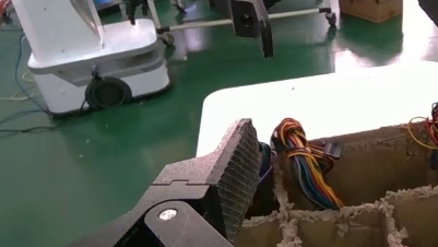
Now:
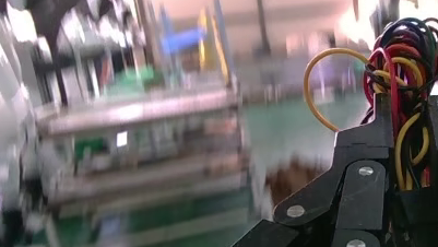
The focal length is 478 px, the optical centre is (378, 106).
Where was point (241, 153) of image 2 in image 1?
out of view
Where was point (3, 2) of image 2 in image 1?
out of view
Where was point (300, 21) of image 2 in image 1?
out of view
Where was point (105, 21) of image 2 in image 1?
out of view
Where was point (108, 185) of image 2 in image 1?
out of view
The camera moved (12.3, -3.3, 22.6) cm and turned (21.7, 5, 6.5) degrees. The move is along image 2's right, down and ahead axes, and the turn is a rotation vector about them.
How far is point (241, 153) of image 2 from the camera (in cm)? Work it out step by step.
Same point in image 1: out of view, so can't triangulate
Depth by eye ≈ 308.6 cm
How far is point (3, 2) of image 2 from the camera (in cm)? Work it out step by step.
Same point in image 1: out of view, so can't triangulate
Depth by eye ≈ 201.1 cm
